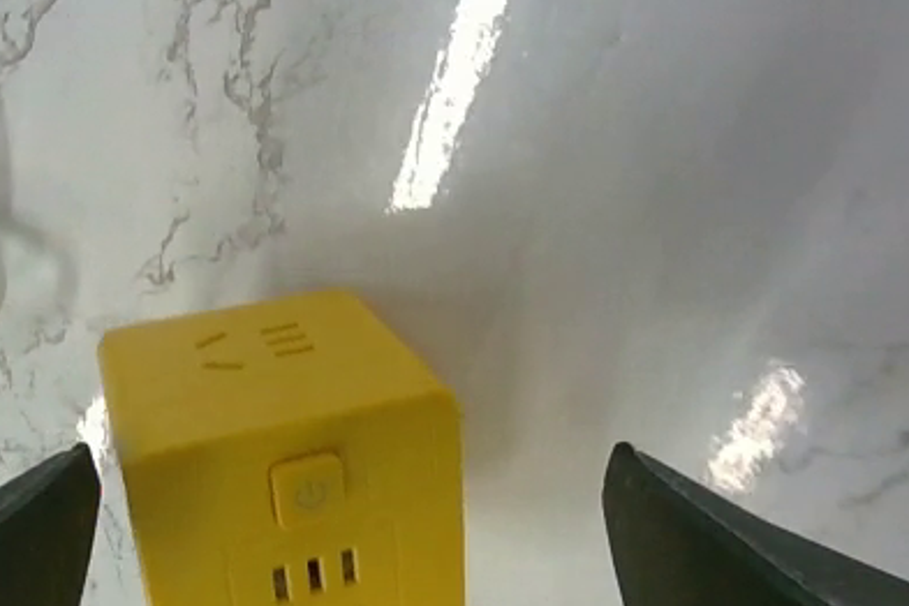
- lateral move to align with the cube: left 0.009 m
